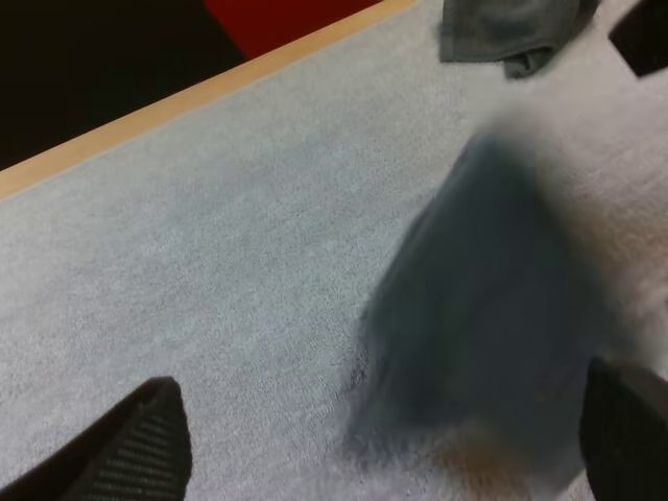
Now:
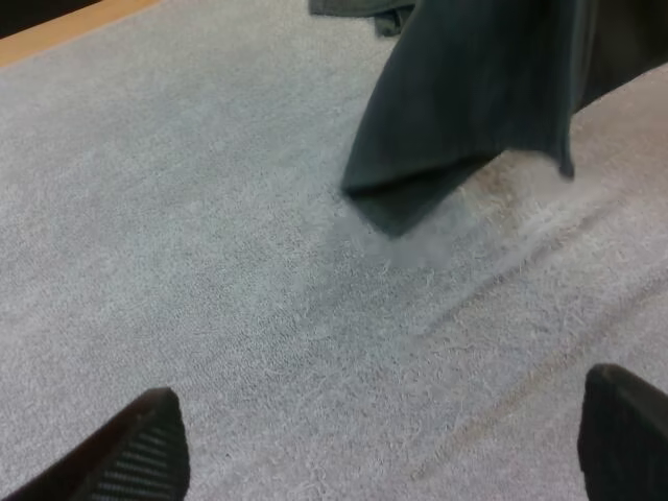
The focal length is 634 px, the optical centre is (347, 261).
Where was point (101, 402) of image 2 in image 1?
[248, 424]
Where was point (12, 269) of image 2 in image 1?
[173, 301]
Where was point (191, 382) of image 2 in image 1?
[327, 410]
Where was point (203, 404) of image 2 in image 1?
[338, 431]
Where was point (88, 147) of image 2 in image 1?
[238, 192]
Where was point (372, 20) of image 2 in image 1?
[501, 64]
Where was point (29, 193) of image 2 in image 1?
[188, 234]
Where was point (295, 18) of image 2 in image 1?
[426, 66]
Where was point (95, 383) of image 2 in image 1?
[242, 406]
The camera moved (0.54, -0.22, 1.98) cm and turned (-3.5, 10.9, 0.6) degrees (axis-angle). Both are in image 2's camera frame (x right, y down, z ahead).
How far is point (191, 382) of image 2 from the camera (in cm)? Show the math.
In image 1: (327, 410)
Lens distortion: small
With the camera's turn undone = (327, 410) rotated by (3.5, -10.9, -0.6) degrees = (206, 373)
Disparity in x = 206 − 191 = 15 px
Pixels from centre = 206 − 347 = -141 px
Depth = (focal length × move right − pixels from centre × move ahead) ÷ disparity = (634 × 0.54 − (-141) × 1.98) ÷ 15 = (342.36 − (-279.18)) ÷ 15 = 621.54 ÷ 15 = 41.4 cm
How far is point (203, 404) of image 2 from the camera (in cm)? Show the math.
In image 1: (338, 431)
Lens distortion: small
With the camera's turn undone = (338, 431) rotated by (3.5, -10.9, -0.6) degrees = (218, 394)
Disparity in x = 218 − 203 = 15 px
Pixels from centre = 218 − 347 = -129 px
Depth = (focal length × move right − pixels from centre × move ahead) ÷ disparity = (634 × 0.54 − (-129) × 1.98) ÷ 15 = (342.36 − (-255.42)) ÷ 15 = 597.78 ÷ 15 = 39.9 cm
